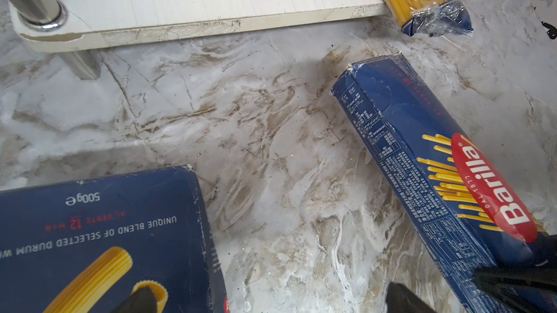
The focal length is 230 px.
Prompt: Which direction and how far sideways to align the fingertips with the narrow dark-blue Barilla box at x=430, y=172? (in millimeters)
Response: Roughly 124 millimeters right.

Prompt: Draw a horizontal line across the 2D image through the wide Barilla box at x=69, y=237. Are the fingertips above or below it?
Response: In the 2D image, the fingertips are below the wide Barilla box at x=69, y=237.

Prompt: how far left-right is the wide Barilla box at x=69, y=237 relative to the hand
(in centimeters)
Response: 12.3 centimeters left.

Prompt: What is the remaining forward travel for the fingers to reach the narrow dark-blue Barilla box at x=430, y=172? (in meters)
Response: About 0.100 meters.

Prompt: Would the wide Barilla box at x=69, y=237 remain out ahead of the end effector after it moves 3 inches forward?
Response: No

